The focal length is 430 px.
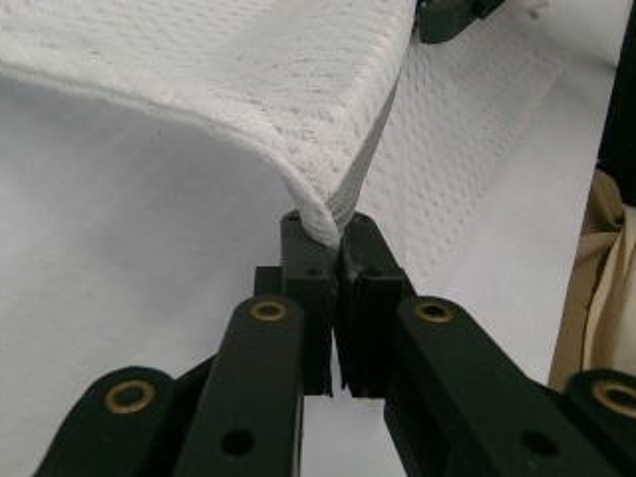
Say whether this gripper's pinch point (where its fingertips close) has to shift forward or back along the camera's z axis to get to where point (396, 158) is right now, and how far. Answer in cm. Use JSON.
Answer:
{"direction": "forward", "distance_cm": 6.7}

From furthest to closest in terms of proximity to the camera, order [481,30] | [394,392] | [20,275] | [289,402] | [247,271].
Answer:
1. [481,30]
2. [247,271]
3. [20,275]
4. [394,392]
5. [289,402]

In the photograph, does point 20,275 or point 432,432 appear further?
point 20,275

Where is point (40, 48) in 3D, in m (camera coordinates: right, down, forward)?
(-0.067, -0.046, 0.097)

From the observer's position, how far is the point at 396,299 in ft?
0.26

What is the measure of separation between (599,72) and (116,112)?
1.039ft

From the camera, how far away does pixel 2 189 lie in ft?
0.34

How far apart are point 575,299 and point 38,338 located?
0.23 m

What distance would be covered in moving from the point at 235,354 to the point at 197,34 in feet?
0.40

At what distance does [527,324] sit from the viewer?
189 mm

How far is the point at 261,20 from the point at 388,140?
0.07 meters

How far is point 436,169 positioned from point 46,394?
16.4cm

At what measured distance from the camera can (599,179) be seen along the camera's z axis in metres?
0.27

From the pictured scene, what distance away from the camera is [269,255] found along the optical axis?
13.8 cm

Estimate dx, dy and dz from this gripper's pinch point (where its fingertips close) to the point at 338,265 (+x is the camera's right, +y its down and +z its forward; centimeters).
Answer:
(0.4, -0.1, -2.4)

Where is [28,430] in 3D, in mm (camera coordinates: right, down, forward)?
(-67, 44, 93)

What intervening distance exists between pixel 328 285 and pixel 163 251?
0.205ft

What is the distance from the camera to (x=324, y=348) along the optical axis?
80 mm

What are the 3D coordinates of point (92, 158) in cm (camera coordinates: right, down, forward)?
(-6.5, -2.3, 11.9)

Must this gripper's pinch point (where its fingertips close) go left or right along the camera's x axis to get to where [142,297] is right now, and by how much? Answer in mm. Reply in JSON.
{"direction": "left", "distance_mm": 49}

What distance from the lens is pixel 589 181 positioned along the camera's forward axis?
0.25 meters

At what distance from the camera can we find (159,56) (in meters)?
0.13

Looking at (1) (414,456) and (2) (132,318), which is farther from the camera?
(2) (132,318)

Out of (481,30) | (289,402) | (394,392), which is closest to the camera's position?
(289,402)

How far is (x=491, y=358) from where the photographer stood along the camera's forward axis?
6.2cm

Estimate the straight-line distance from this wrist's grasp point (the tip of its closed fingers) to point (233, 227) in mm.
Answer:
36

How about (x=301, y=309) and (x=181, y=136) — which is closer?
(x=301, y=309)
